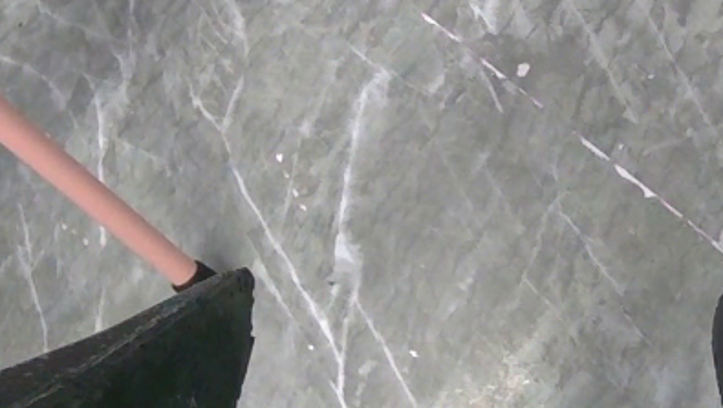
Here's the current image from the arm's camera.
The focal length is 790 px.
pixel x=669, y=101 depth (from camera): 34.4 cm.
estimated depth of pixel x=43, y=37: 47.7 cm.
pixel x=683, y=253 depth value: 32.9 cm.
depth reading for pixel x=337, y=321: 38.0 cm.
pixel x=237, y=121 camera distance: 42.2 cm.
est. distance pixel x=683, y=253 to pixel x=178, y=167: 25.5 cm.
